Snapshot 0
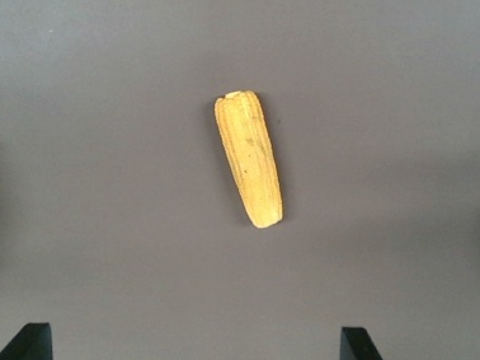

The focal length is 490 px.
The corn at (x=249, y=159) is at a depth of 53 centimeters.
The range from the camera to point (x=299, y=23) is 54 centimeters.
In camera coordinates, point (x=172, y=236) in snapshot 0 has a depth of 60 centimeters.
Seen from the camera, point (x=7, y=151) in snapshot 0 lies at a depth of 58 centimeters.
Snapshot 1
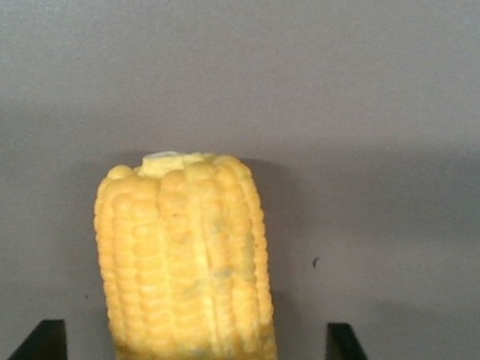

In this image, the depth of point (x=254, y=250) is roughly 14 centimeters.
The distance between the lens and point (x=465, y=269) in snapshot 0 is 61 centimeters.
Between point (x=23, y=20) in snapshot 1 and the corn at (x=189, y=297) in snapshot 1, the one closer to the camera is the corn at (x=189, y=297) in snapshot 1.
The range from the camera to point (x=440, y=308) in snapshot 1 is 18 centimeters.
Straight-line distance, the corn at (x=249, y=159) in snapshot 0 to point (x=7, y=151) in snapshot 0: 29 centimeters.
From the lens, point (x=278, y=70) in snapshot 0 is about 55 centimeters away.
